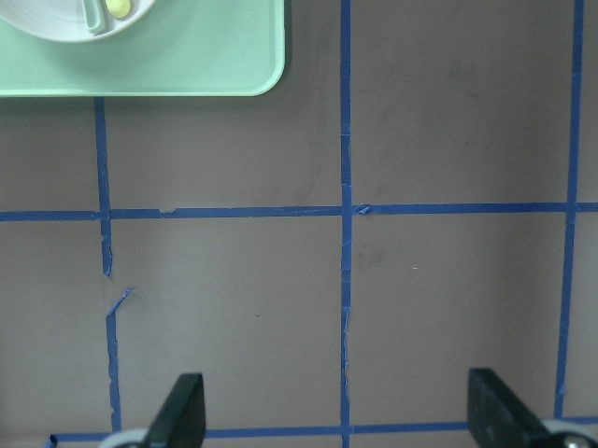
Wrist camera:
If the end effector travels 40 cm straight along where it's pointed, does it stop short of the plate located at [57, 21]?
Nope.
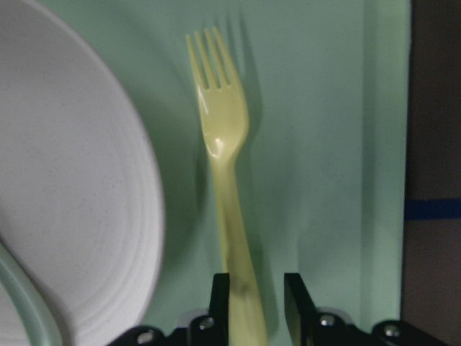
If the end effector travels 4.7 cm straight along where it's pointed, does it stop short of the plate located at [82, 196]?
Nope.
